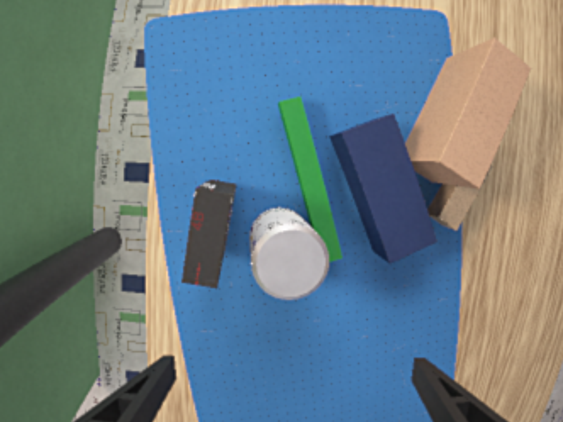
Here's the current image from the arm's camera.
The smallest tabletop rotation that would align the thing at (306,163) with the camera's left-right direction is 75 degrees.
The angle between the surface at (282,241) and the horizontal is 1 degree.
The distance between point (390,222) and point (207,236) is 193 millimetres.
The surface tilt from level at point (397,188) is 0 degrees.
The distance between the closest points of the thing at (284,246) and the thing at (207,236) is 24 millimetres.
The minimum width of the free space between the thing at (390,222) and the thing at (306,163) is 23 millimetres.
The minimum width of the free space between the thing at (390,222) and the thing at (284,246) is 62 millimetres.
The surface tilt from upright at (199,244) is 90 degrees.
